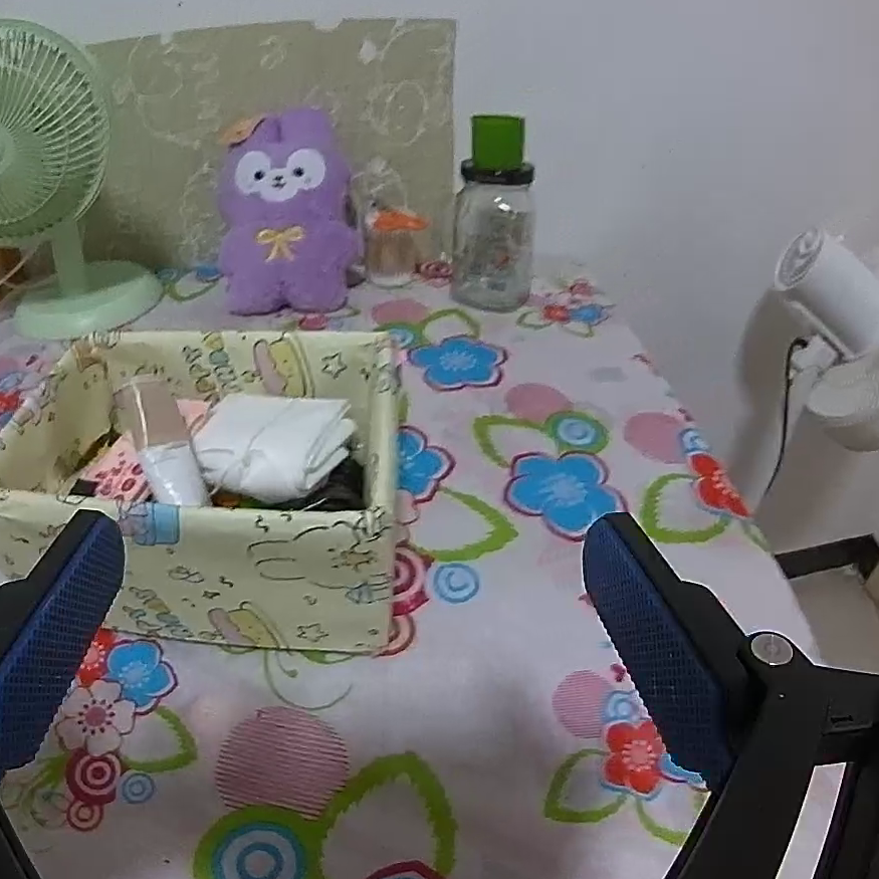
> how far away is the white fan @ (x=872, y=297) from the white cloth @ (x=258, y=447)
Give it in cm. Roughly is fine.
Best guess: 69cm.
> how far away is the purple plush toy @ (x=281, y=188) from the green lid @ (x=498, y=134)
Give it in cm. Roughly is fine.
Best guess: 21cm.
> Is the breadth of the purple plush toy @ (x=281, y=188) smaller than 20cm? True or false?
true
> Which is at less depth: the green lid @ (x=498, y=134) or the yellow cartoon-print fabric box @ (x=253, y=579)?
Should be the yellow cartoon-print fabric box.
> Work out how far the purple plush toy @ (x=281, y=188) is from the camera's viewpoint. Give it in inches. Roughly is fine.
The purple plush toy @ (x=281, y=188) sits about 23in away.
